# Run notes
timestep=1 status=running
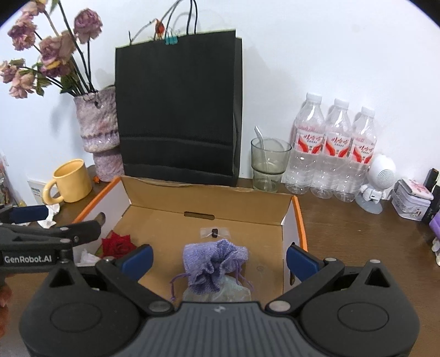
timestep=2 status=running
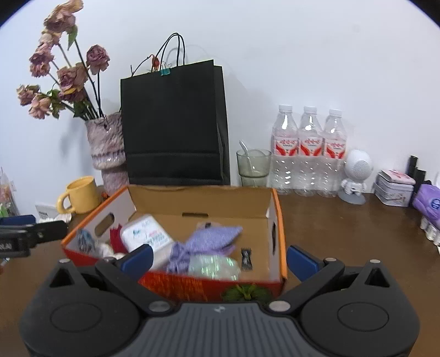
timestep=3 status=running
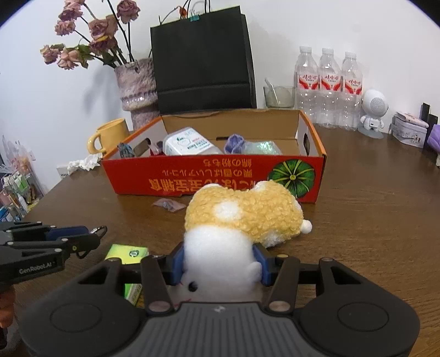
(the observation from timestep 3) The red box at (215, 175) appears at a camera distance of 0.261 metres.
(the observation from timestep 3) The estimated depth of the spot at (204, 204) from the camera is 0.146 metres.
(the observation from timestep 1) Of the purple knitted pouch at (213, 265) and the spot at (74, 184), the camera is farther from the spot at (74, 184).
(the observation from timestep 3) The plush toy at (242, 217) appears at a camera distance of 0.139 metres.
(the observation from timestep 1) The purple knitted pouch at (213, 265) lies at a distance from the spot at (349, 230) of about 0.315 metres.
